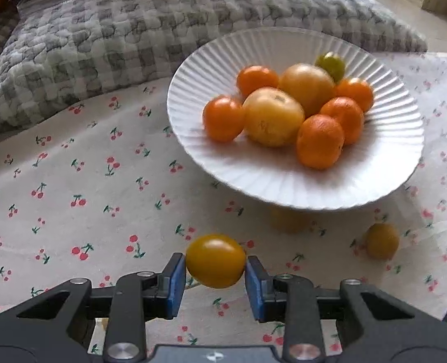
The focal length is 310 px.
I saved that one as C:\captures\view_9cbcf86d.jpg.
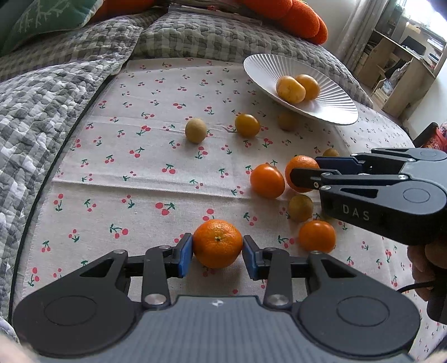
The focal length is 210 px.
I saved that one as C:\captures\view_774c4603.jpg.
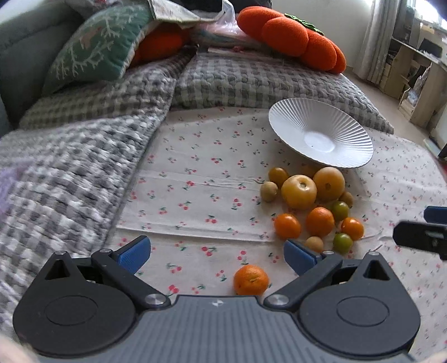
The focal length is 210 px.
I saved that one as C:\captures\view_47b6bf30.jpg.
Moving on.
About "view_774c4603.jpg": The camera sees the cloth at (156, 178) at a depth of 20 centimetres.
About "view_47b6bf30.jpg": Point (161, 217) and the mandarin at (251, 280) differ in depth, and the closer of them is the mandarin at (251, 280).
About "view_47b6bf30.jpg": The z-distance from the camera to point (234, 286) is 20 centimetres.
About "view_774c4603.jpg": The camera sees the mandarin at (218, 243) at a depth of 13 centimetres.
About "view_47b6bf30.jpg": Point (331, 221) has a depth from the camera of 23 centimetres.
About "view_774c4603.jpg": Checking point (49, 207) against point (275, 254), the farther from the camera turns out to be point (49, 207).
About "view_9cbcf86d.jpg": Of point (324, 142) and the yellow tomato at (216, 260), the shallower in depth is the yellow tomato at (216, 260).
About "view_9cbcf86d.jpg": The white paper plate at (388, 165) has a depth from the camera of 20 centimetres.
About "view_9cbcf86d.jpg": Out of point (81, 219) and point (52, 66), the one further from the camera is point (52, 66).
